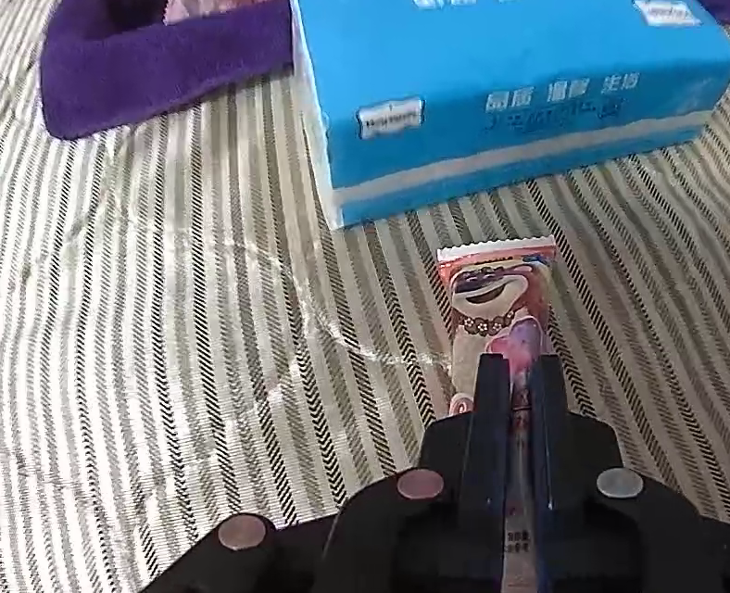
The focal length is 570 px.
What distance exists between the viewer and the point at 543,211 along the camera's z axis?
20.0 cm

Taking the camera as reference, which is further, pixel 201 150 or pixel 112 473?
pixel 201 150

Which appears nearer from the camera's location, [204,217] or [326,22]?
[326,22]

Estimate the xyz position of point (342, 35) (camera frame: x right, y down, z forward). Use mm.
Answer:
(-10, -79, 164)

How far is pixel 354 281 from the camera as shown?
192mm

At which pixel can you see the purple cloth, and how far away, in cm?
[157,51], 21.0 cm

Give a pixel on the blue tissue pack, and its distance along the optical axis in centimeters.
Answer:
[509, 69], 15.6 centimeters

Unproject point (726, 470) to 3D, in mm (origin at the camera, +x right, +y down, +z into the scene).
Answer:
(111, 60, 150)

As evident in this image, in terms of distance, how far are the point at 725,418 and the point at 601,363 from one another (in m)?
0.048

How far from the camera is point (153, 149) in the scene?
227mm

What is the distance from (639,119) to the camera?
0.604 feet

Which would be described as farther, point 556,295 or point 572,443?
point 556,295

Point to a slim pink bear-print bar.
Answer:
[495, 301]

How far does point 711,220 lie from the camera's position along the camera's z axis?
0.192m

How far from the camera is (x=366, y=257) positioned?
196 millimetres

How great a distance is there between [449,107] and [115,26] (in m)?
0.181

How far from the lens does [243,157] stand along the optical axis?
22.0cm

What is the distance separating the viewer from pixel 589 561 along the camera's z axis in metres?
0.066

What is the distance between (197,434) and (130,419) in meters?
0.025

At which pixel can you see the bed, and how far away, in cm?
[45, 338], 19.0 cm
